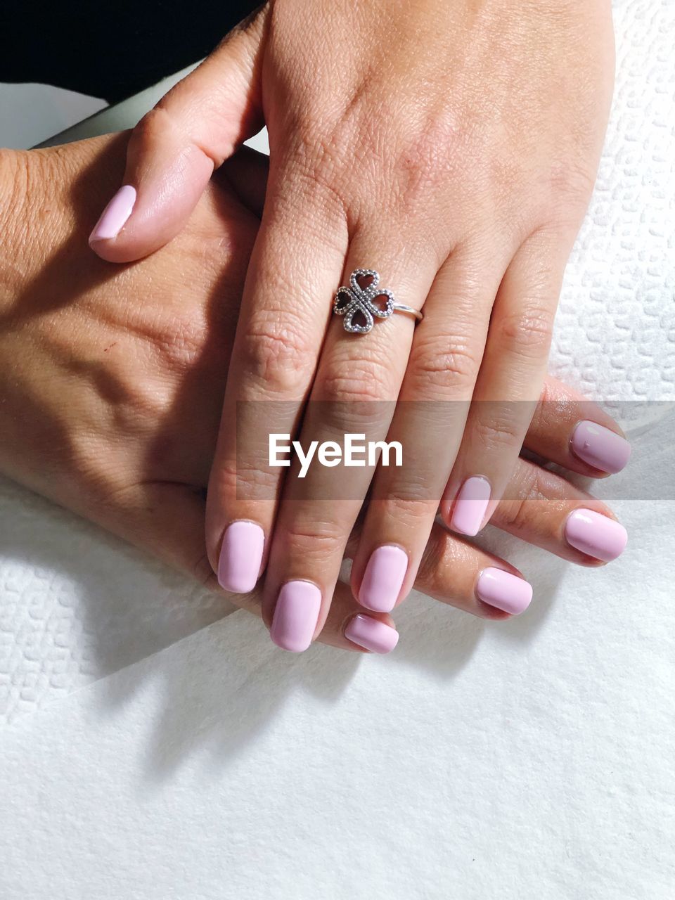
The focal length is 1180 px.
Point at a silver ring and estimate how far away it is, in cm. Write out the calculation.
Pixel: (366, 302)
Edge pixels: (335, 299), (421, 313)
Size in pixels = sqrt((421 - 335)^2 + (313 - 299)^2) = 87 px
Actual size: about 2.1 cm
Distance from the camera = focal length * actual size / size in pixels = 1180 * 2.1 / 87 = 28.5 cm
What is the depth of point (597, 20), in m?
0.31
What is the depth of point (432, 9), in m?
0.30
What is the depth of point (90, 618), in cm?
31.0
